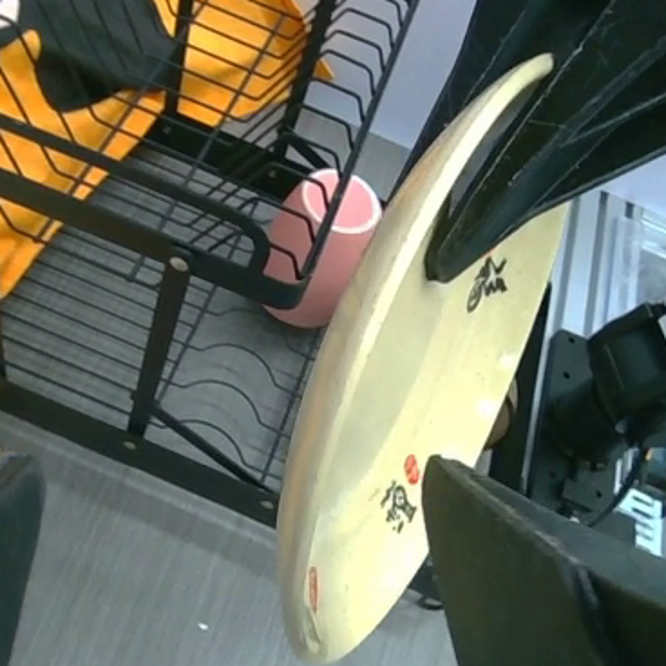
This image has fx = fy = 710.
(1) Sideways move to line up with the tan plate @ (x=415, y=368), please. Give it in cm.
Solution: Just about 5.4 cm right.
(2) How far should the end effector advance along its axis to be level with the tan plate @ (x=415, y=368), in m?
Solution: Still 0.057 m.
